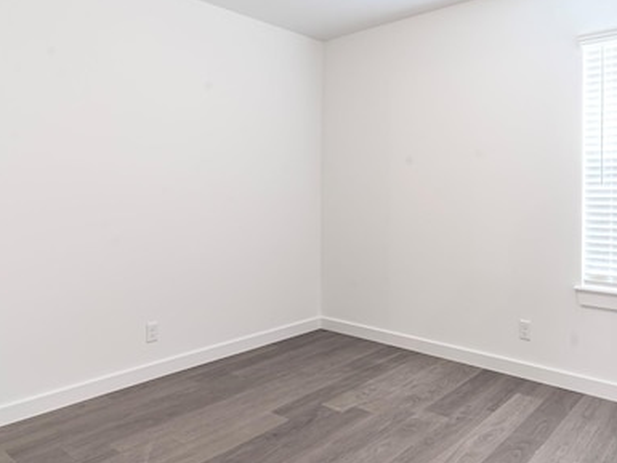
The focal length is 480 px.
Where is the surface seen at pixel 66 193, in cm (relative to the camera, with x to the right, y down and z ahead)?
(-142, -24, 308)

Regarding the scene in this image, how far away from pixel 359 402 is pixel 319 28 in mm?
2991

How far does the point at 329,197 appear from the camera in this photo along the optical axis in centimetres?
454

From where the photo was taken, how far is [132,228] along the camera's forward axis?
3380 mm

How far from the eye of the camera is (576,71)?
282 cm

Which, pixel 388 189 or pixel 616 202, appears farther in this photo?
pixel 388 189

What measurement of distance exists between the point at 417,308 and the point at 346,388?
99 cm

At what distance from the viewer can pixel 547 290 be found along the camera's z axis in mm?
3061

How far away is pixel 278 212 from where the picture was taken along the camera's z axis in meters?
4.25

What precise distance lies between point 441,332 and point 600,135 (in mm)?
1831

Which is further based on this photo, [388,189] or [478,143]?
[388,189]

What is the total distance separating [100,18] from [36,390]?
224 cm

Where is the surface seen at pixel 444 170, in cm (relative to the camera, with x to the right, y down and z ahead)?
(105, -47, 359)

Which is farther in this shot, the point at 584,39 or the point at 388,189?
the point at 388,189

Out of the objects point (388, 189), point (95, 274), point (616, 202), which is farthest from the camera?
point (388, 189)

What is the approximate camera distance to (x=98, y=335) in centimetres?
327

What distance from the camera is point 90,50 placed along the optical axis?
3104 millimetres

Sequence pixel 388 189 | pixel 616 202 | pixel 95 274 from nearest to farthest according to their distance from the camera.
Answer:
pixel 616 202 < pixel 95 274 < pixel 388 189

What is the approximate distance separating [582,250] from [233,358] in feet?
8.65

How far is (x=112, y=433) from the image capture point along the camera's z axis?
2.78 meters

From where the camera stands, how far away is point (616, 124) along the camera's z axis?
2684 mm

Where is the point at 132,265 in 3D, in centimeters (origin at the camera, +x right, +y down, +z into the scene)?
(-114, 21, 340)

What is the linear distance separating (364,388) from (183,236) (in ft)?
5.44
